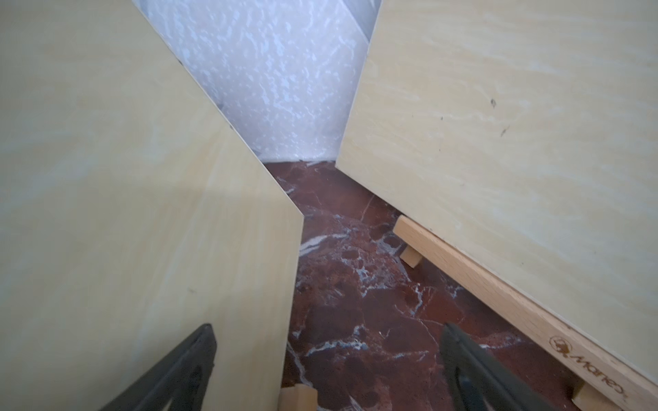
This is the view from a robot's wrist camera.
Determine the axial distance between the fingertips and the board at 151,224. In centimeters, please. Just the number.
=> 2.6
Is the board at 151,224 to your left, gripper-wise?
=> Yes.
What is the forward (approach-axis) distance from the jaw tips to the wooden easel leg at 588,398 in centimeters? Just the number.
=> 2.6
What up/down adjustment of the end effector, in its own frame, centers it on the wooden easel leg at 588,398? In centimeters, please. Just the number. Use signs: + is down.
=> 10.4
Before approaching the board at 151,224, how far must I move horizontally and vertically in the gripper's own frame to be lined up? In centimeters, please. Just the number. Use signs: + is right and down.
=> -7.9, -3.3
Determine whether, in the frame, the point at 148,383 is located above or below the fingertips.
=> Below.
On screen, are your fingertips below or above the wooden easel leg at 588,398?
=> Above.
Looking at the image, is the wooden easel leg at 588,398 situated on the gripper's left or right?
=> right
